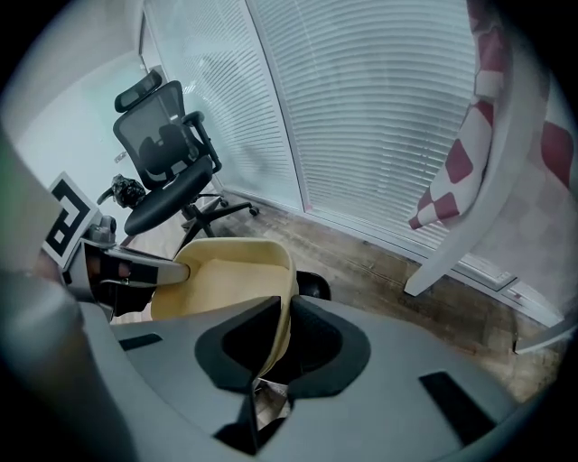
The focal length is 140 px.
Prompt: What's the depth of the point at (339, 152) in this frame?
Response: The range from the camera to the point at (339, 152) is 0.431 m.

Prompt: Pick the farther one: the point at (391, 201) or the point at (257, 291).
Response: Depth comparison of the point at (391, 201) and the point at (257, 291): the farther is the point at (391, 201).

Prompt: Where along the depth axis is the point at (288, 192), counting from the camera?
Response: The depth of the point at (288, 192) is 0.763 m.

